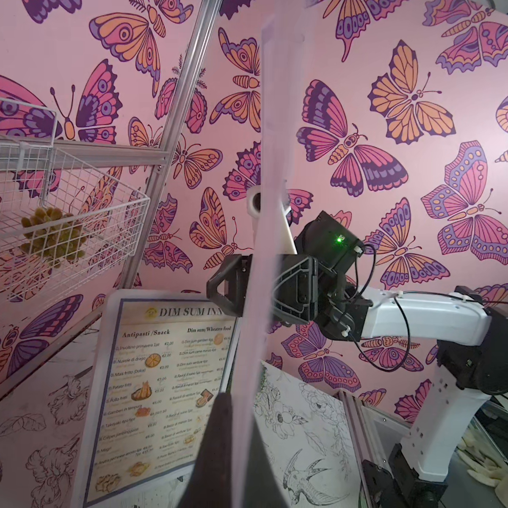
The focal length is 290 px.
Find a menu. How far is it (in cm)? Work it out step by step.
Position in the image: (172, 335)
Edge pixels: (146, 480), (179, 299)
Size in the image = √((179 - 146)² + (480 - 299)²) = 184 px
Actual size ≈ 28.5 cm
Distance = focal length · actual size / size in the image = 290 · 28.5 / 184 = 44.9 cm
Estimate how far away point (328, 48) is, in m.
0.663
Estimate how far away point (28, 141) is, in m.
0.353
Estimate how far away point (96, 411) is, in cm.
36.9
